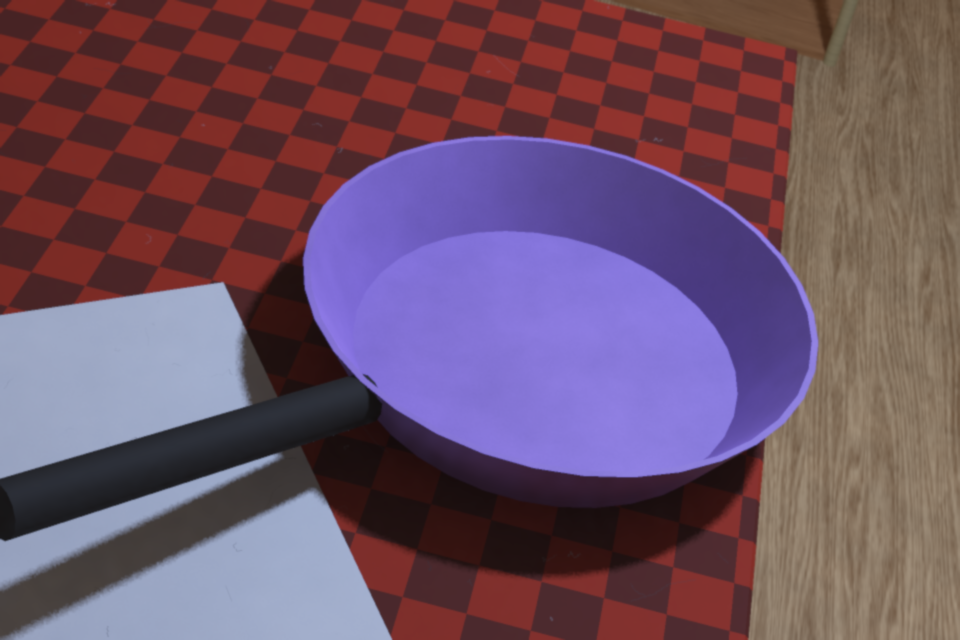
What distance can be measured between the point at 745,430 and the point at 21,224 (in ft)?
1.183

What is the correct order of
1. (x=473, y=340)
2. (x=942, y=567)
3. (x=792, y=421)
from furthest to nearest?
(x=792, y=421)
(x=942, y=567)
(x=473, y=340)

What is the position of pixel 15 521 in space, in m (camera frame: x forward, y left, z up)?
(0.555, 0.160, -0.070)

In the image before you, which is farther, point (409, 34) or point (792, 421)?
point (792, 421)

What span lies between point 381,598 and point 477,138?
27.4 centimetres

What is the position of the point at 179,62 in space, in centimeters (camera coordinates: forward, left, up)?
(91.2, 17.0, 14.6)

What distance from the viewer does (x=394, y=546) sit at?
66.5cm

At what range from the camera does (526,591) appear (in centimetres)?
65.9

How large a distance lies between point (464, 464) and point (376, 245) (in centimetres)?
15.6

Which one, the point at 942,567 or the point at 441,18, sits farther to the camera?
the point at 942,567

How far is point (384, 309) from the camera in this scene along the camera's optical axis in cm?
77.2

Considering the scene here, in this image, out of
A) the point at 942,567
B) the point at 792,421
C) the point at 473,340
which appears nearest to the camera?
the point at 473,340

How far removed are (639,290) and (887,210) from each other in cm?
140.0

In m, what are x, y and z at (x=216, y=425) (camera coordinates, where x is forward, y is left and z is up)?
(0.619, 0.102, -0.041)

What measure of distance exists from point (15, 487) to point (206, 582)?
0.102 metres

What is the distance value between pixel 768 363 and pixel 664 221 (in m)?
0.106

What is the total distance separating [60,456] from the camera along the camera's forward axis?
2.200 ft

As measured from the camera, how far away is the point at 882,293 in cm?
199.0

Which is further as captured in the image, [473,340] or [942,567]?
[942,567]

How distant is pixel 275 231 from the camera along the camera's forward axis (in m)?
0.810

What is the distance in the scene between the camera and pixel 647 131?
3.073 ft

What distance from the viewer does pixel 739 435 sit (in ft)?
2.371

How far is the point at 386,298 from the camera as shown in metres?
0.778
